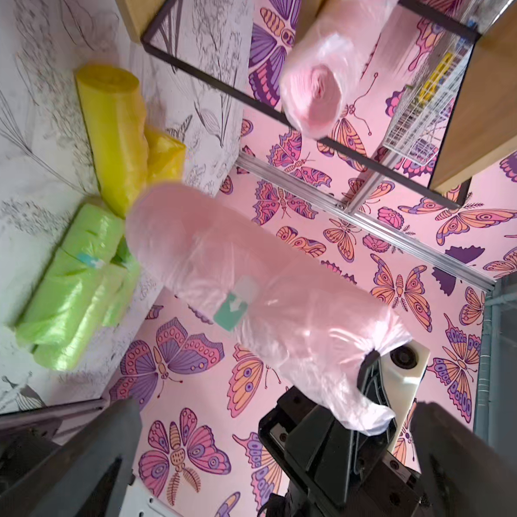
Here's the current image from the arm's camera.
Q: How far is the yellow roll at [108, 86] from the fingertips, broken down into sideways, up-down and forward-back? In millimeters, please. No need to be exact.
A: Left by 144mm, up by 95mm and forward by 219mm.
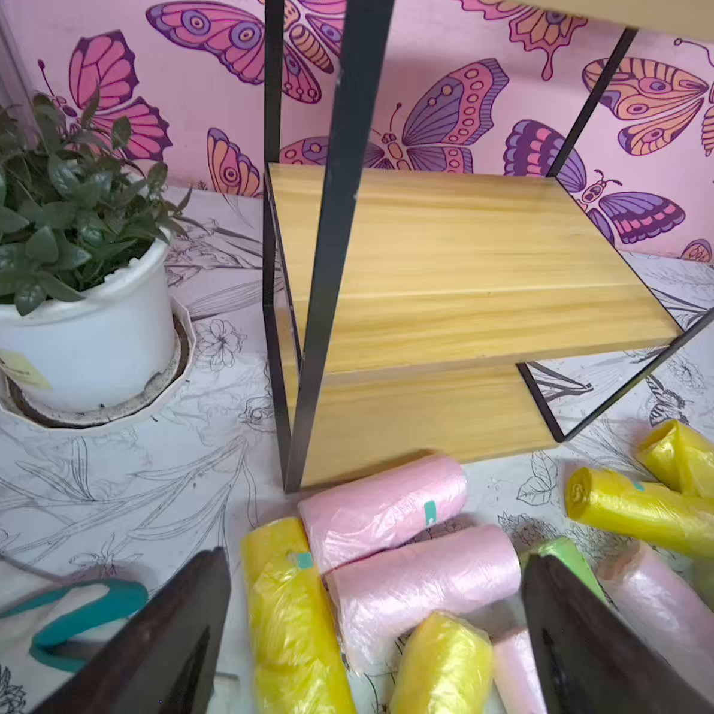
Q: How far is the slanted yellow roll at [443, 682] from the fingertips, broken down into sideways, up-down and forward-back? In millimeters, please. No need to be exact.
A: Right by 41mm, down by 202mm and forward by 74mm.
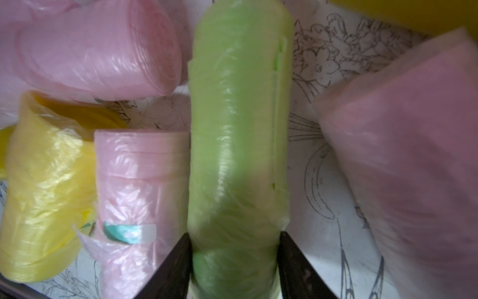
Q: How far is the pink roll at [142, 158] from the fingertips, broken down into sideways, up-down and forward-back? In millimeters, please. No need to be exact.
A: Left by 49mm, up by 44mm and forward by 12mm.
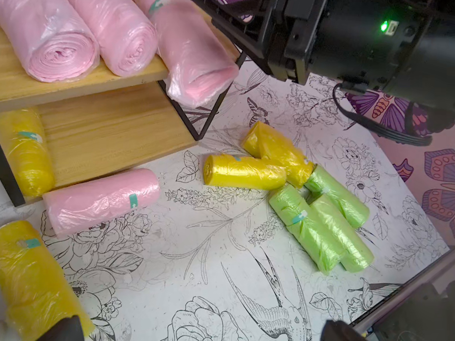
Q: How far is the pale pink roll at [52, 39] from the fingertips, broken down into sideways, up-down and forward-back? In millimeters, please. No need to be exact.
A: Left by 110mm, up by 95mm and forward by 150mm.
